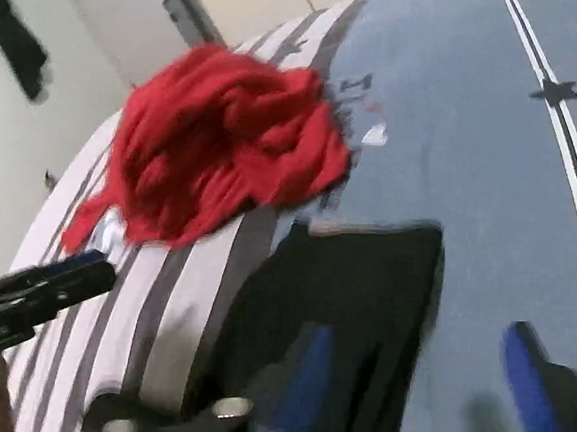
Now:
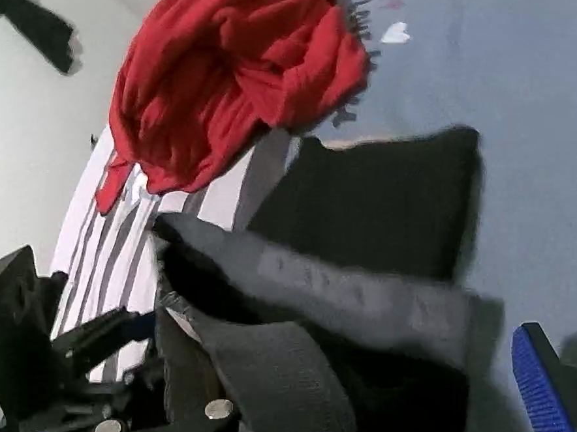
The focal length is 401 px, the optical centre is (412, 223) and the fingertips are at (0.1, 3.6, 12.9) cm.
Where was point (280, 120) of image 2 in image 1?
[271, 201]
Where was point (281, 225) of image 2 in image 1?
[267, 297]
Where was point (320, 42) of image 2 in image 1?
[311, 135]
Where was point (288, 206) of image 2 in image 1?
[274, 280]
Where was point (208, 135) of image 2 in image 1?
[200, 200]
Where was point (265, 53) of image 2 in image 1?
[262, 137]
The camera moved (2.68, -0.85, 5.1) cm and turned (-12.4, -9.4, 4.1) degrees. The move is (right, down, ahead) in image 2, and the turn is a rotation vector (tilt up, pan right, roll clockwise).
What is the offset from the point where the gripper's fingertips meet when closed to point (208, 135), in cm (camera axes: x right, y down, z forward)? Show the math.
Match in image 1: (200, 200)
Lens distortion: significant, but it mostly cancels in the depth
Without the rotation = (200, 200) rotated by (12.4, 9.4, -4.1) degrees = (269, 128)
Parallax in x = 269 − 208 = 61 px
Pixels from centre = 269 − 412 = -143 px
Depth = (focal length × move right − pixels from centre × move ahead) / parallax = (401 × 2.68 − (-143) × 5.1) / 61 = (1074.68 − (-729.3)) / 61 = 1803.98 / 61 = 29.6 cm
Right of the camera ≈ -16.9 cm
Down from the camera ≈ -7.3 cm
From the fingertips = (right, down, depth) − fingertips = (-16.9, -7.3, 29.6) − (0.1, 3.6, 12.9) = (-17.0, -10.9, 16.7) cm
Would the fingertips close on that exact spot? no
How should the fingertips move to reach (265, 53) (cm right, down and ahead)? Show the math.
Match in image 1: (262, 137)
Lens distortion: too large to triangulate
Estimated depth ≈ 27.0 cm
Right of the camera ≈ -11.1 cm
Down from the camera ≈ -12.9 cm
From the fingertips = (right, down, depth) − fingertips = (-11.1, -12.9, 27.0) − (0.1, 3.6, 12.9) = (-11.2, -16.5, 14.1) cm
Would the fingertips close on that exact spot? no
